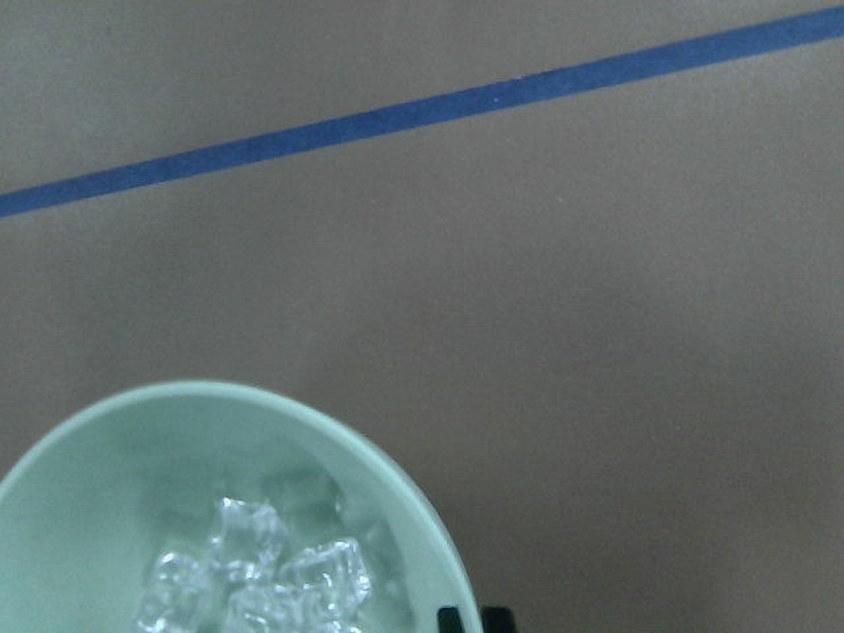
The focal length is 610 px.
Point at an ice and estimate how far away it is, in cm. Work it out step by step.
Position in the image: (251, 534)
Edges: (240, 582), (254, 503)
Size in pixels = sqrt((254 - 240)^2 + (582 - 503)^2) = 80 px
True size ≈ 2.5 cm
Distance = focal length * true size / size in pixels = 610 * 2.5 / 80 = 19.1 cm
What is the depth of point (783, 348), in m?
0.179
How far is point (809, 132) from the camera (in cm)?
18.3
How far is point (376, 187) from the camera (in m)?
0.215
